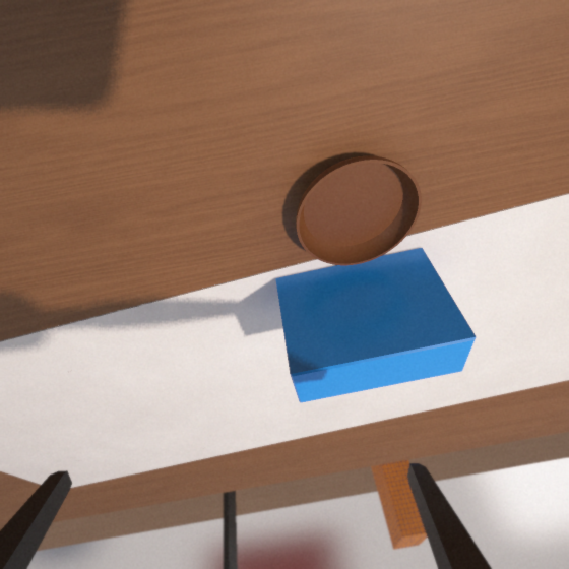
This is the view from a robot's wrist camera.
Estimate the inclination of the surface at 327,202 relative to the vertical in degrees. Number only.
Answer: 90
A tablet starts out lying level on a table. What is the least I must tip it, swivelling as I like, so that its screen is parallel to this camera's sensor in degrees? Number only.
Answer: 47
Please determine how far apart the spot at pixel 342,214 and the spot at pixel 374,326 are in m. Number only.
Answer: 0.05
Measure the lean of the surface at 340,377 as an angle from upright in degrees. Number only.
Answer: 90
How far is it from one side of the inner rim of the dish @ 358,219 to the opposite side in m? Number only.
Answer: 0.05
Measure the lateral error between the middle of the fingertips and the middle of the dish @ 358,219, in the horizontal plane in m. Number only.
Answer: 0.06
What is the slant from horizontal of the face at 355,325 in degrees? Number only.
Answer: 90
